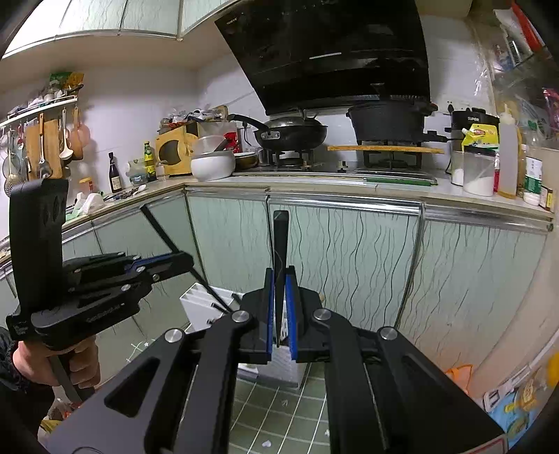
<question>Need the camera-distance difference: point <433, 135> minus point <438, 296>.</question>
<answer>7.7 centimeters.</answer>
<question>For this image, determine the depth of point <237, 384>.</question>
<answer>35.0 centimeters.</answer>
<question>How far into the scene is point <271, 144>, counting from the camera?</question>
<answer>82.5 centimeters.</answer>
